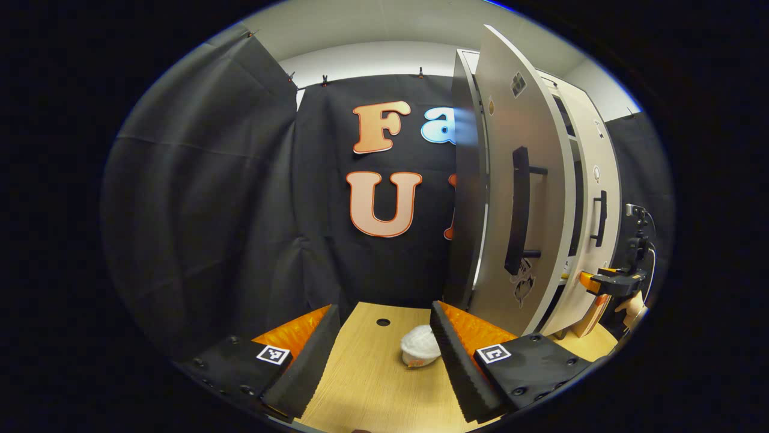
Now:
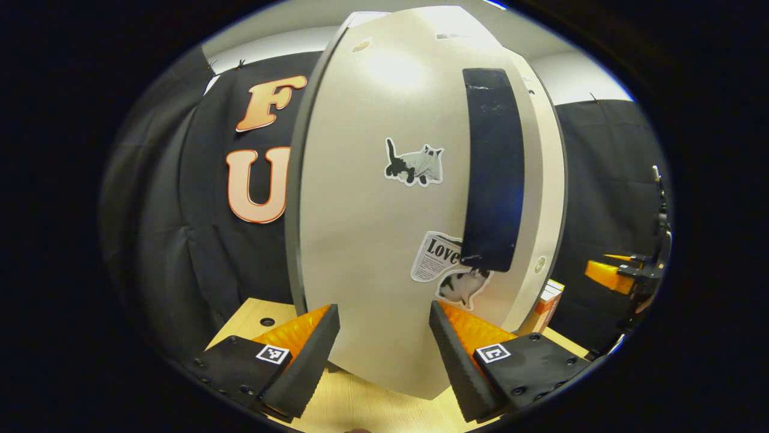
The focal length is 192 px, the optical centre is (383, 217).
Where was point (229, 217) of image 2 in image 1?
[348, 230]
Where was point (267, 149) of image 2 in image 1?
[391, 173]
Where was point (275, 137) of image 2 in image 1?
[395, 162]
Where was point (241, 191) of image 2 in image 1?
[365, 209]
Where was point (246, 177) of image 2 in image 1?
[370, 196]
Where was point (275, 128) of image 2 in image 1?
[393, 153]
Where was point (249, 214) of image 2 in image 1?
[372, 229]
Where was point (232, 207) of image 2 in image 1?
[354, 222]
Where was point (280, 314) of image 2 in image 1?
[394, 316]
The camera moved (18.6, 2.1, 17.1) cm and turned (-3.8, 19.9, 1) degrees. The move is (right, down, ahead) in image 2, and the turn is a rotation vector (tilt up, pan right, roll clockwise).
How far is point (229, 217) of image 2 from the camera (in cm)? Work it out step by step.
Match in image 1: (348, 230)
Lens distortion: too large to triangulate
Depth by eye: about 60.0 cm
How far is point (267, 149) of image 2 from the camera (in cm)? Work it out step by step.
Match in image 1: (391, 173)
Lens distortion: too large to triangulate
Depth by eye: about 58.2 cm
